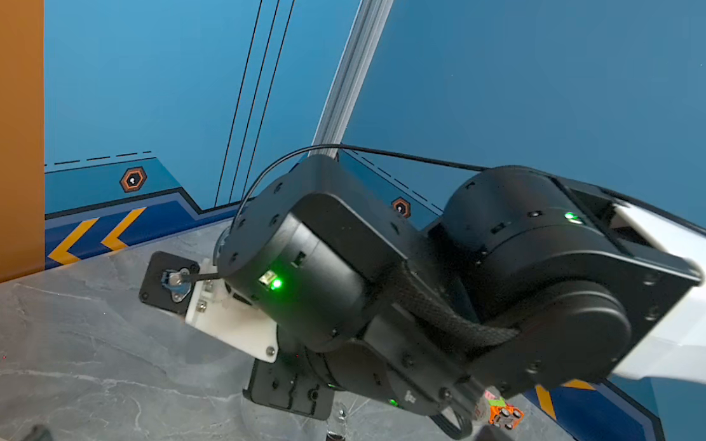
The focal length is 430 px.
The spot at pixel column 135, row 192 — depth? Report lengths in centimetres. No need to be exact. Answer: 64
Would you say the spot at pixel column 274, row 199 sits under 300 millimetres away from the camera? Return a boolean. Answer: true
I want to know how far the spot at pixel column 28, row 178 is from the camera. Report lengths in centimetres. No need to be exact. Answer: 49
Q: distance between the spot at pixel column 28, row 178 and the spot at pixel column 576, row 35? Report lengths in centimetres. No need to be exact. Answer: 80
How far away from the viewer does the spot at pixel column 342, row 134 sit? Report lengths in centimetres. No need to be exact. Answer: 96
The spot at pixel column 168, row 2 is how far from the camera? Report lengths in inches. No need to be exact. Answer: 21
